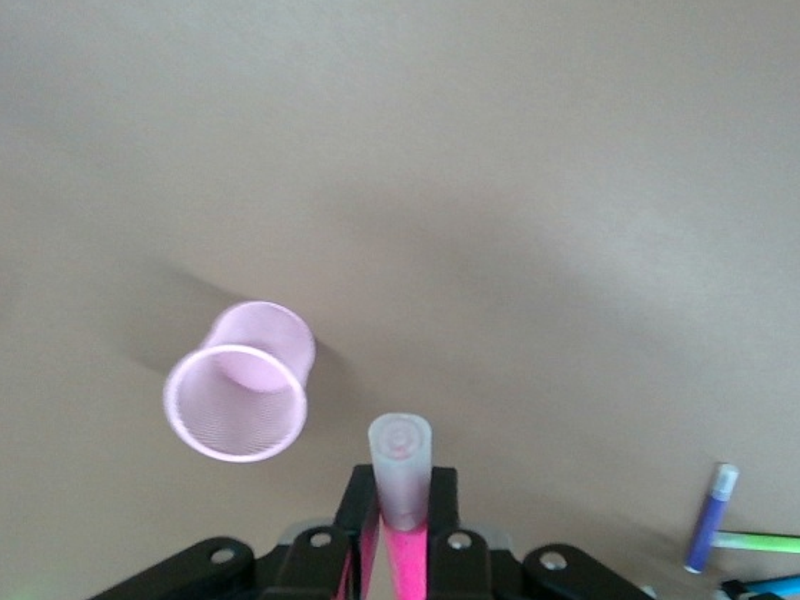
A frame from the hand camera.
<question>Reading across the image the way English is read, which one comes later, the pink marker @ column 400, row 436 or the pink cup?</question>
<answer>The pink marker.</answer>
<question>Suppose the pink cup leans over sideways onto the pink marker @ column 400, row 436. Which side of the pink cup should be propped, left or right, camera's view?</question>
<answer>Right.</answer>
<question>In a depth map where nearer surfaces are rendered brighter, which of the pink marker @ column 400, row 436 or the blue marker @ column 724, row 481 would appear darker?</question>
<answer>The blue marker.</answer>
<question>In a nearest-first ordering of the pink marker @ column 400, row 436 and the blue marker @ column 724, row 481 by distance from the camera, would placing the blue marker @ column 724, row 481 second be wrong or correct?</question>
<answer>Correct.</answer>
